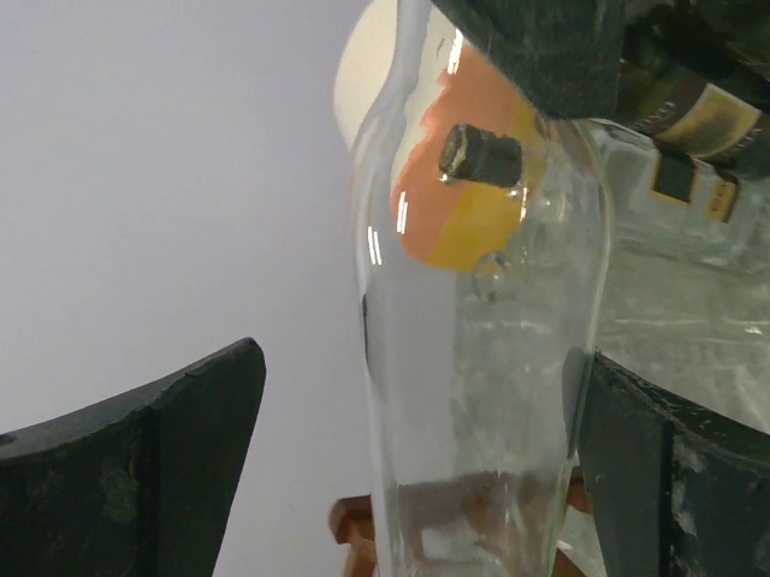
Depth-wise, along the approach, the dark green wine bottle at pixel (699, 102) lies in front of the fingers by 19.6 cm.
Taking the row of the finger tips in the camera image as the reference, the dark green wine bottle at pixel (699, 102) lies above it.
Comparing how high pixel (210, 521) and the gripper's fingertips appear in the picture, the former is lower.
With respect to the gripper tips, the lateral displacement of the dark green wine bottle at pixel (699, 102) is 15.9 cm right.
